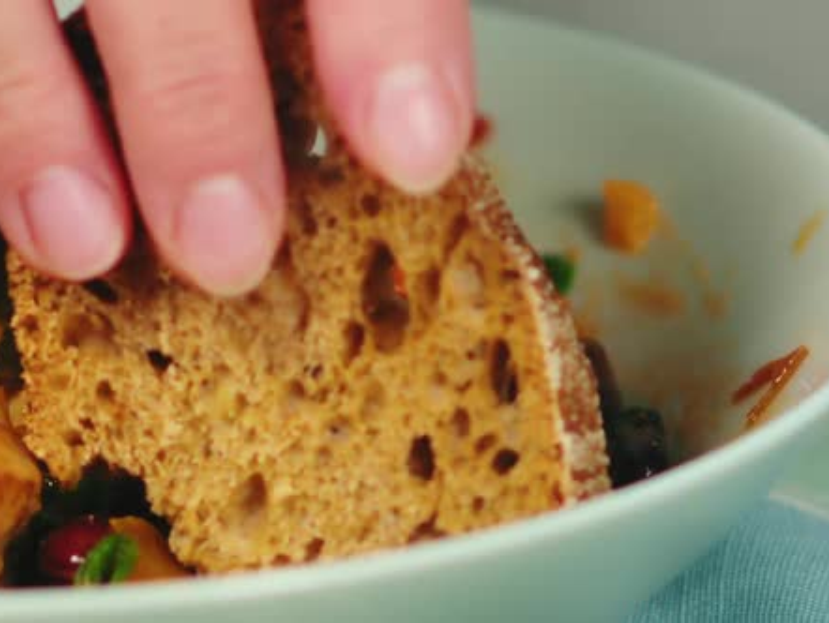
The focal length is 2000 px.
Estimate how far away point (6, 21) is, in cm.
21.3
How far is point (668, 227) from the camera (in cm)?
31.3
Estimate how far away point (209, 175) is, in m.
0.207
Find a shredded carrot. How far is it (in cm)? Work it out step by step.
Location: (769, 383)
Edges: (747, 426), (803, 346)
Size in pixels = sqrt((803 - 747)**2 + (426 - 346)**2) = 98 px
Actual size ~ 1.3 cm
Depth = focal length * actual size / size in pixels = 2000 * 1.3 / 98 = 26.5 cm
